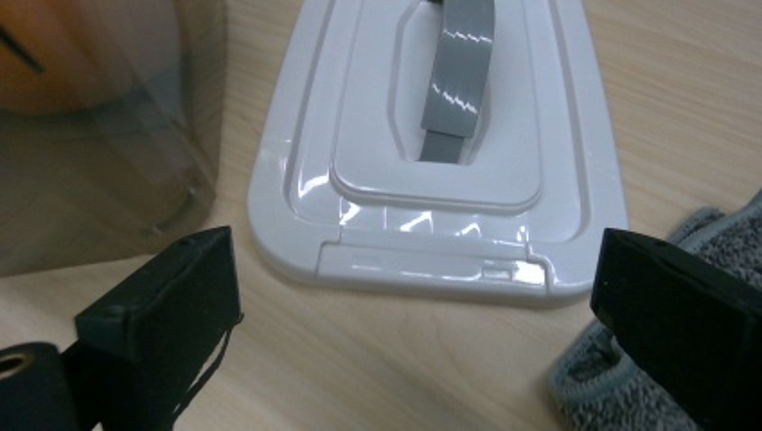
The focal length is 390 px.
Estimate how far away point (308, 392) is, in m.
0.148
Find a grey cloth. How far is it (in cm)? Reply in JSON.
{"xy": [610, 397], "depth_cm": 11.8}
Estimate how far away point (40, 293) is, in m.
0.166
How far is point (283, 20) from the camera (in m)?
0.249
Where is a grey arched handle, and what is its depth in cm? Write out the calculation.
Location: (464, 49)
Edge pixels: (432, 78), (484, 83)
Apparent size = sqrt((484 - 432)**2 + (83 - 78)**2) = 52 px
True size ~ 2.3 cm
Depth = focal length * true size / apparent size = 390 * 2.3 / 52 = 17.2 cm
